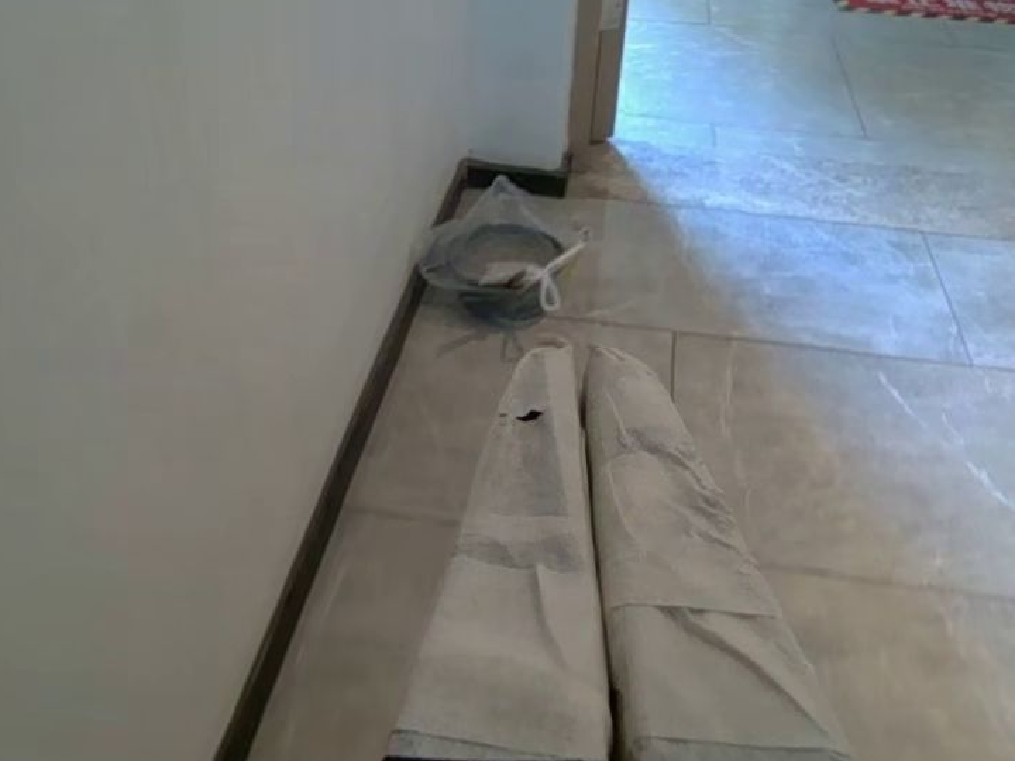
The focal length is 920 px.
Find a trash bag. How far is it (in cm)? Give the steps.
Position in the image: (498, 254)
Edge pixels: (454, 220), (560, 305)
Size in pixels = sqrt((560 - 454)**2 + (305 - 220)**2) = 136 px
Actual size ~ 19.3 cm
Depth = focal length * actual size / size in pixels = 920 * 19.3 / 136 = 130.6 cm
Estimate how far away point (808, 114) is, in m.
1.890
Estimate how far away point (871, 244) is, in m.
1.491
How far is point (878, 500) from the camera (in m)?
1.053
